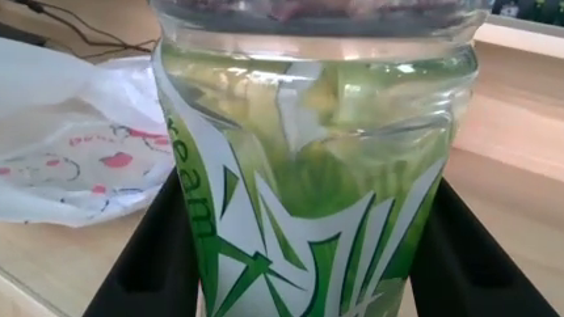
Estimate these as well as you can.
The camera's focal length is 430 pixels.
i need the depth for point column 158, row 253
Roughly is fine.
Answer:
88 mm.
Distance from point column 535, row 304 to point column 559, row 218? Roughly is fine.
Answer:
494 mm.
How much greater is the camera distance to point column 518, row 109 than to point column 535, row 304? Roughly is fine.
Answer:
470 mm.
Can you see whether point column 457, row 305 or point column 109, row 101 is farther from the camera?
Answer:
Point column 109, row 101.
